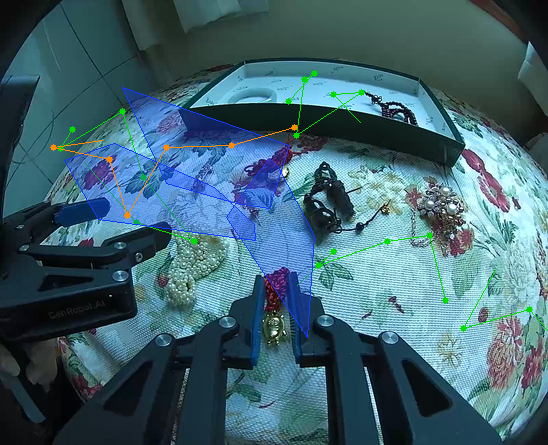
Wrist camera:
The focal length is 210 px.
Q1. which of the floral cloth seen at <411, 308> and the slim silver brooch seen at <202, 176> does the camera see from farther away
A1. the slim silver brooch

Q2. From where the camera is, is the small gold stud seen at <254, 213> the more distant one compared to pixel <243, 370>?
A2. yes

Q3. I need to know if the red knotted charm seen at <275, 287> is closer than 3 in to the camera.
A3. no

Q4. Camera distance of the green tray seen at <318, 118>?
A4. 7.1 in

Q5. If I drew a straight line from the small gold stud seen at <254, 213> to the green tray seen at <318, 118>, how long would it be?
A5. 4.5 in

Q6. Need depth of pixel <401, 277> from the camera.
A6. 4.8 in

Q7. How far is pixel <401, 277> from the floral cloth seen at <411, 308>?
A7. 0.9 in

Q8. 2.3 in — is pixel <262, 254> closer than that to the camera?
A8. no

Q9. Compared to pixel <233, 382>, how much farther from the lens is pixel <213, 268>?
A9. 1.5 in

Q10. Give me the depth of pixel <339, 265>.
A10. 5.2 in

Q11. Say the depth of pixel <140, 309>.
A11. 5.0 in

